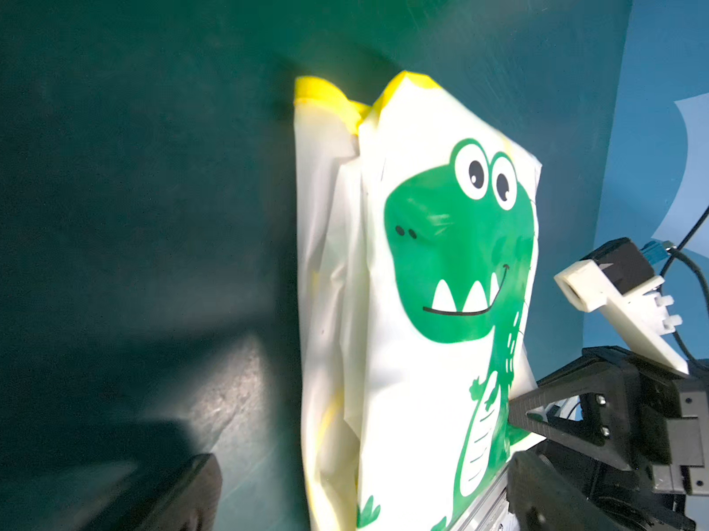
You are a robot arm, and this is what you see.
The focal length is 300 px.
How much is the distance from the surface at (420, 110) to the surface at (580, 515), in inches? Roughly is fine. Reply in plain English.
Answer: As the crow flies, the surface at (420, 110) to the surface at (580, 515) is 5 inches.
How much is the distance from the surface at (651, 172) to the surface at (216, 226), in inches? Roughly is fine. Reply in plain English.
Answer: As the crow flies, the surface at (651, 172) to the surface at (216, 226) is 27 inches.
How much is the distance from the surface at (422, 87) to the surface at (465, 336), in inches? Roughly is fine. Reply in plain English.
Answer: As the crow flies, the surface at (422, 87) to the surface at (465, 336) is 4 inches.
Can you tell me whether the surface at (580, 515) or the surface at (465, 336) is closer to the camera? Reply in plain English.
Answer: Comparing the surface at (580, 515) and the surface at (465, 336), the smaller distance from the camera belongs to the surface at (580, 515).
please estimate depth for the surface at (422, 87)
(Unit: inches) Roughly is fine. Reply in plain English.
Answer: The estimated depth of the surface at (422, 87) from the camera is 5 inches.
